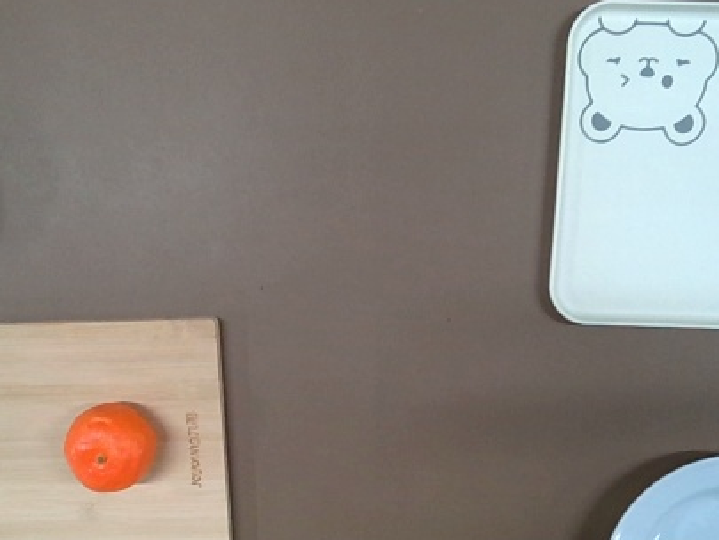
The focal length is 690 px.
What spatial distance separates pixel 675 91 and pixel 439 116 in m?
0.197

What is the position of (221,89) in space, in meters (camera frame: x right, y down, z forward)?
(-0.118, -0.152, 0.597)

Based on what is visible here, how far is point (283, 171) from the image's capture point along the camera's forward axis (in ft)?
1.974

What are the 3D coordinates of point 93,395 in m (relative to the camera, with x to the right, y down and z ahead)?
(-0.239, 0.112, 0.600)

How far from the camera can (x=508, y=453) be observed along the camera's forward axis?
61.8 centimetres

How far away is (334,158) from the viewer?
23.68 inches

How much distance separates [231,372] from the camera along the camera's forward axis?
0.612 meters

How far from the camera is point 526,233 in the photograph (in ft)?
1.990

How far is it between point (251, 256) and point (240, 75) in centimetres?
15.3

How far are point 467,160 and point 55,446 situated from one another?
0.447 meters

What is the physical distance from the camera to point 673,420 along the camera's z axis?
61.9cm

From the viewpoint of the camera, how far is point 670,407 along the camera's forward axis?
0.618m

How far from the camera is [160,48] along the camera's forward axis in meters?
0.594

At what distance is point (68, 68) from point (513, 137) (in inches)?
15.11

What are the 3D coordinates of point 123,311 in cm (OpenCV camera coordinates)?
(-21.2, 3.8, 60.8)

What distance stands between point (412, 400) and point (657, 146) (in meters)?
0.300

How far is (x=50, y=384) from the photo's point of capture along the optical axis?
59.9 cm

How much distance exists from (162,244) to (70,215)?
85 millimetres
